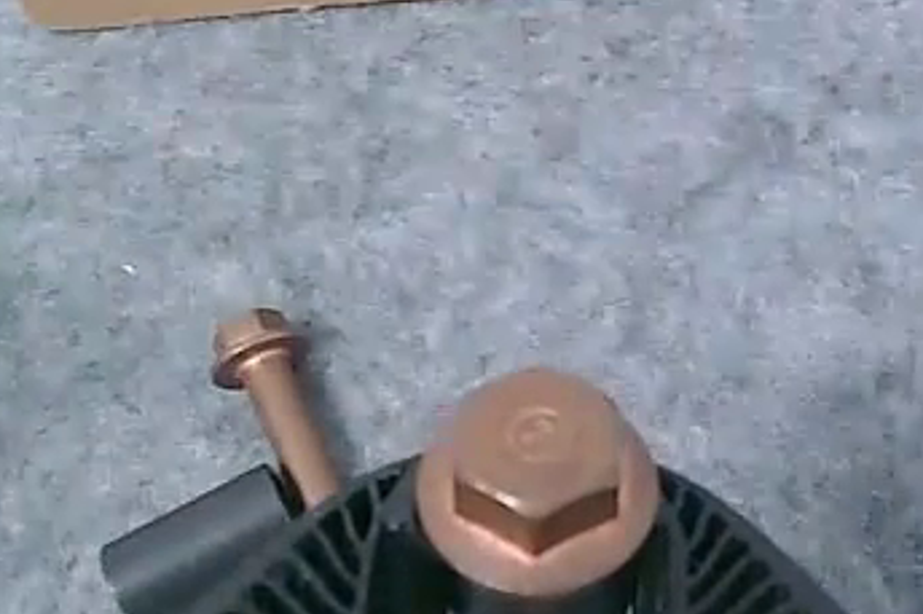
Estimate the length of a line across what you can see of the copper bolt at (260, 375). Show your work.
True size ≈ 3.4 cm
Opposite edges: (244, 318), (289, 478)
Size in the image = √((289 - 244)² + (478 - 318)²) = 166 px
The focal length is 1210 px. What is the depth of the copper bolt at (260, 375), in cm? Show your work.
Distance = focal length · true size / size in the image = 1210 · 3.4 / 166 = 24.8 cm
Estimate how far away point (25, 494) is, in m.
0.247
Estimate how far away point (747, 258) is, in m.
0.265
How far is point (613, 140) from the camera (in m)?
0.280
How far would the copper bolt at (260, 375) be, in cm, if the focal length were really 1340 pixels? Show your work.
Distance = focal length · true size / size in the image = 1340 · 3.4 / 166 = 27.4 cm
